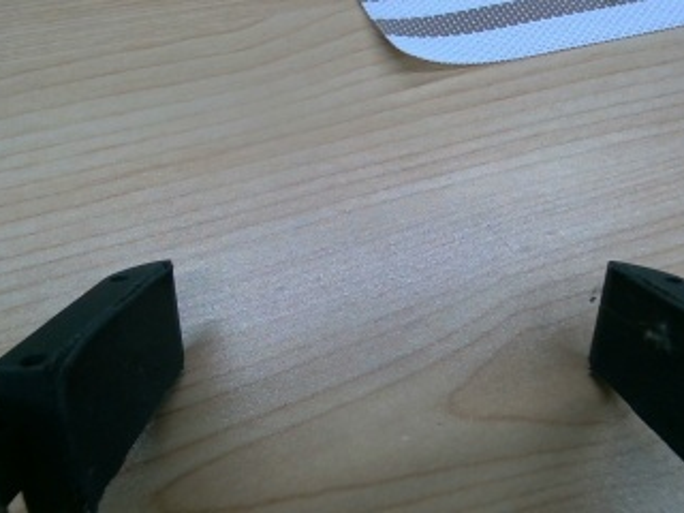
Question: Need depth of the striped grey-and-white placemat @ x=552, y=24 from the camera. (Unit: millimetres) A rough figure will do.
Answer: 148 mm.

Question: Camera-to-point x=174, y=381 range in millimetres? A rough figure will do.
Answer: 96 mm.

Question: Please report the distance between the lens and point x=364, y=411. (Unit: millimetres) A rough figure will do.
Answer: 95 mm.

Question: Quick one: depth of point x=449, y=242 in millimetres? A rough figure will do.
Answer: 113 mm.

Question: camera to point x=443, y=33 distance pls
(Unit: millimetres) A rough figure will do.
Answer: 144 mm.

Question: Which is nearer to the camera, would you say: point x=41, y=178 or point x=323, y=20?
Answer: Point x=41, y=178.

